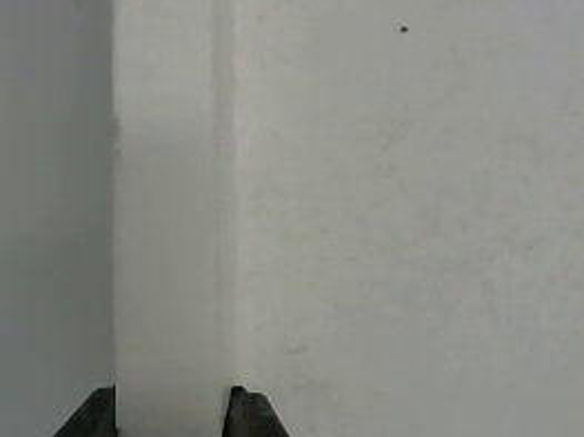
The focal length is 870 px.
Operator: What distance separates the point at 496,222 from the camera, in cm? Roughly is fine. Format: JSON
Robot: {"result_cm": 16}
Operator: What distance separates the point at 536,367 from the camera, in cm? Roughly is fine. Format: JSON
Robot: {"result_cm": 16}
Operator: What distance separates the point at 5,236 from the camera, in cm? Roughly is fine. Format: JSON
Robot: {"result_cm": 39}
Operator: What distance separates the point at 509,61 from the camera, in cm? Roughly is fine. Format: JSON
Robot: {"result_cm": 16}
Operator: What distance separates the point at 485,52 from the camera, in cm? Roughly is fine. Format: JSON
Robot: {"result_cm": 16}
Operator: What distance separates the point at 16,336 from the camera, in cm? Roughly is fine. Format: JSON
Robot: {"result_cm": 39}
